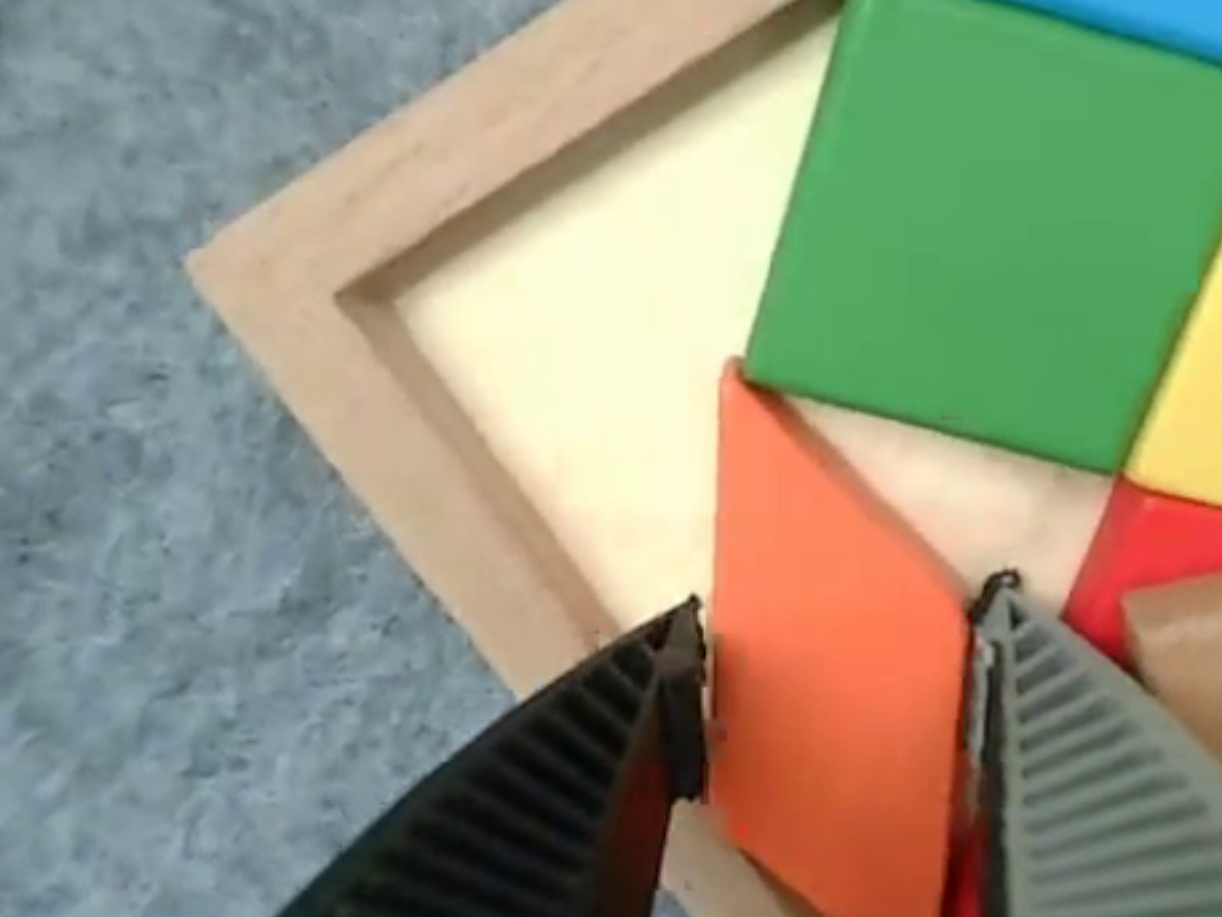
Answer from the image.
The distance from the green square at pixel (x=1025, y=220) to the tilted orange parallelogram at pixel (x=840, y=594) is 0.04 m.
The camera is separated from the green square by 0.10 m.
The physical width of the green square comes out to 0.03 m.
